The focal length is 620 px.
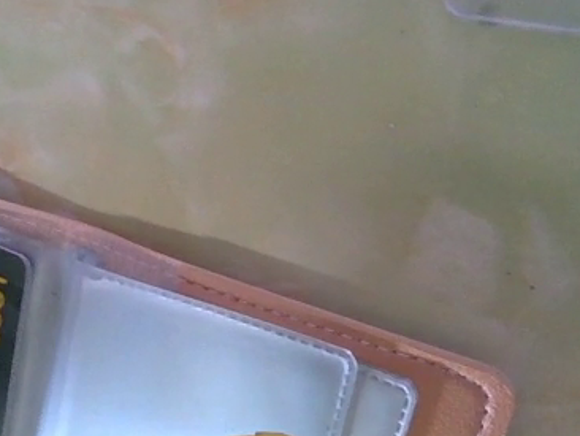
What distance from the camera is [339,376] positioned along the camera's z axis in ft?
0.354

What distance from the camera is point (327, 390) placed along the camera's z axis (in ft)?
0.357

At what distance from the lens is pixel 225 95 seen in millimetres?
109

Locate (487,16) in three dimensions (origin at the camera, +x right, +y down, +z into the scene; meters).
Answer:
(0.030, -0.030, 0.095)

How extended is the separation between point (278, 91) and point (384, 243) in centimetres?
3.1

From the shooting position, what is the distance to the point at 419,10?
0.321 ft

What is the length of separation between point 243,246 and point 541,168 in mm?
50

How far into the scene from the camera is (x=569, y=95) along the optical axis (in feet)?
0.306

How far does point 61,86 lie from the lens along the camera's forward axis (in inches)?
4.69

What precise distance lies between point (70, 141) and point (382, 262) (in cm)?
6.5

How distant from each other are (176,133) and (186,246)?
21 mm

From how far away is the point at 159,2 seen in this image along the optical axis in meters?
0.111

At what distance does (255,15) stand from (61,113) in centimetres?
4.4

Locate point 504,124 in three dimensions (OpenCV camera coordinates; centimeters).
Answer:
(3.2, -1.4, 9.6)

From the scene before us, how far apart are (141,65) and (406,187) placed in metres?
0.053

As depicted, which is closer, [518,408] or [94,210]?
[518,408]

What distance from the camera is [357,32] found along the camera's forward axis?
10.1 cm

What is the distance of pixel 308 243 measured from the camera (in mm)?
108

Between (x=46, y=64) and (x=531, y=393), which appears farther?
(x=46, y=64)

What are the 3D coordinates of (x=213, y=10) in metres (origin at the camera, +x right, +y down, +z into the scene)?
(-0.014, -0.036, 0.108)
